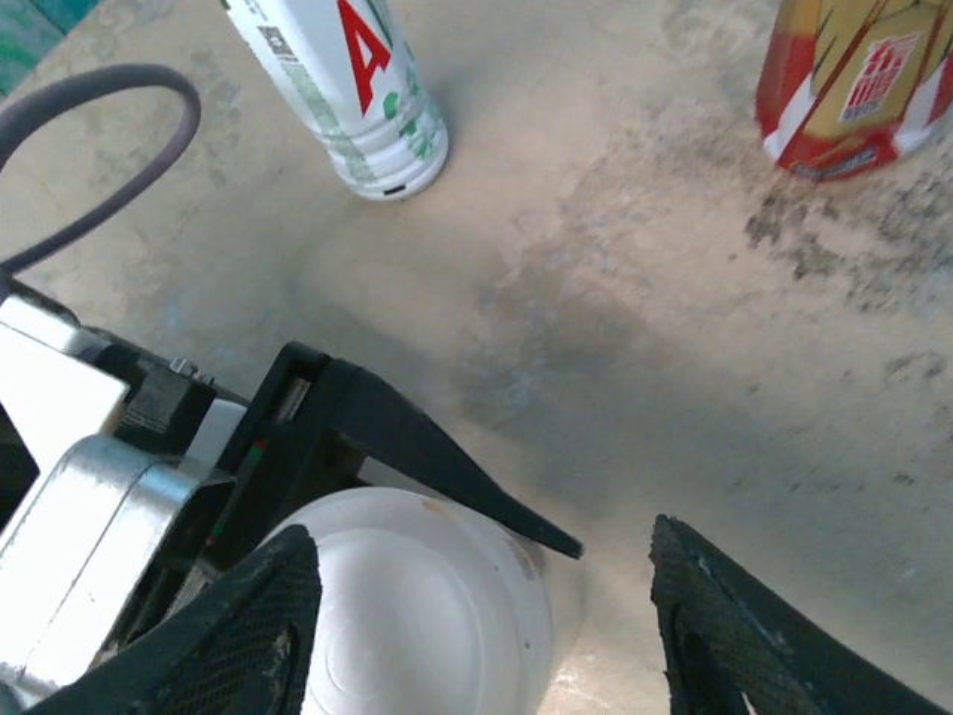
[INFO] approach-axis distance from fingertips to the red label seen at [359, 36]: 8.4 inches
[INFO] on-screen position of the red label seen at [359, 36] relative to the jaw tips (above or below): Above
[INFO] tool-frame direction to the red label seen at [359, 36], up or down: Up
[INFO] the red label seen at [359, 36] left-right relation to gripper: Left
